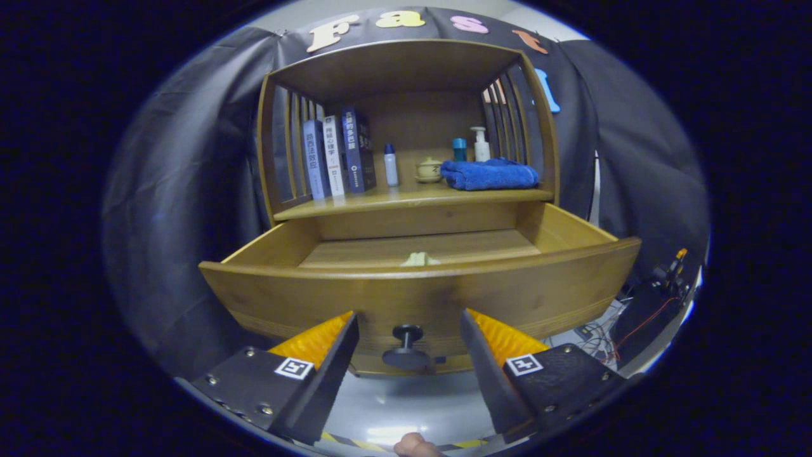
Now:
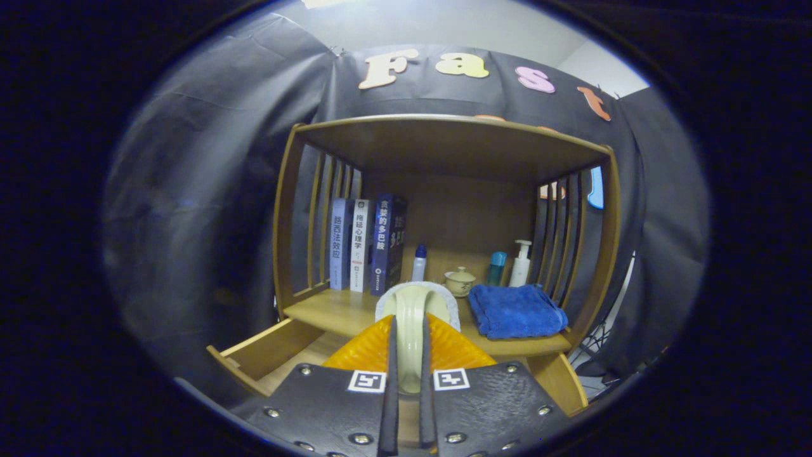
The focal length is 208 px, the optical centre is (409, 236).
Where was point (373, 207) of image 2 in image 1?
[339, 119]
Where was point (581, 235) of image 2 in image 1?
[522, 109]
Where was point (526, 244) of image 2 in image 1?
[481, 129]
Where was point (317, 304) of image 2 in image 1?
[304, 206]
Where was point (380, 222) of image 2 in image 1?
[347, 127]
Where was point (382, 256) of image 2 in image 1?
[355, 154]
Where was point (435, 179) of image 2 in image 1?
[387, 98]
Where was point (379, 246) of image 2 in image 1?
[351, 146]
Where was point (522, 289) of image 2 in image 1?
[488, 161]
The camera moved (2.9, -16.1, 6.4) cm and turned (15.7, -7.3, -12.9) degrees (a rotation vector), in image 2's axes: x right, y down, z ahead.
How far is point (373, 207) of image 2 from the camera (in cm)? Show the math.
Same point in image 1: (339, 119)
Lens distortion: too large to triangulate
Estimated depth: about 47.4 cm
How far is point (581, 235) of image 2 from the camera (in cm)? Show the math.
Same point in image 1: (522, 109)
Lens distortion: too large to triangulate
Estimated depth: about 29.5 cm
